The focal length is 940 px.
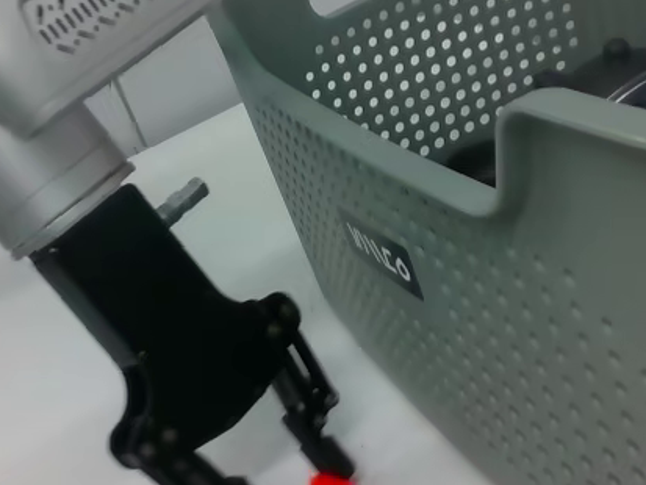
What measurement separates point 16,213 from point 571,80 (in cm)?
32.7

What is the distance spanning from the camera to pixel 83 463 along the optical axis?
45.8 cm

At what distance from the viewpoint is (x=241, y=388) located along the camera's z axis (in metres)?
0.339

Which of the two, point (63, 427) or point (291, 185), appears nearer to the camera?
point (291, 185)

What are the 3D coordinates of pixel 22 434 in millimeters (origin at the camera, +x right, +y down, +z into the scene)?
(-158, 101, 494)

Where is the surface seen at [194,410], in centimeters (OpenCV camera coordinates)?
(-4.4, 5.8, 32.6)

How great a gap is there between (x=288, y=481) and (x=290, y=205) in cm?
12.7

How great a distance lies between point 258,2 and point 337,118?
168 mm

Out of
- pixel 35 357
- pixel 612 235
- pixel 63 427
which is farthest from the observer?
pixel 35 357

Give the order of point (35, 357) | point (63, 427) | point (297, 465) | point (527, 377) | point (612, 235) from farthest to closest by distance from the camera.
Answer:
point (35, 357) > point (63, 427) > point (297, 465) > point (527, 377) > point (612, 235)

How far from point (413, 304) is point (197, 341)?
0.252ft

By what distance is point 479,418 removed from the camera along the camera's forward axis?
1.099 ft

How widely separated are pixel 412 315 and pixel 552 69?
0.255 m

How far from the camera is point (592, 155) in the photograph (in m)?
0.194

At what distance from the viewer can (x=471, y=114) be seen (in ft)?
1.758

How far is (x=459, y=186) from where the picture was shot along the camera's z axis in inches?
9.82

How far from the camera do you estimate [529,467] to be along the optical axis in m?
0.318

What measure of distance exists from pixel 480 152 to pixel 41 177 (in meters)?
0.294

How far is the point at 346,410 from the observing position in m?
0.430

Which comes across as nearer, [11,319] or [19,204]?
[19,204]

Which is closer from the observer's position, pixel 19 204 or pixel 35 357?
pixel 19 204

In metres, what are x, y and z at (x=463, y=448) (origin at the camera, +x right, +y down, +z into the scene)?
(0.054, 0.080, 0.373)

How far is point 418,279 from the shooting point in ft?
1.041
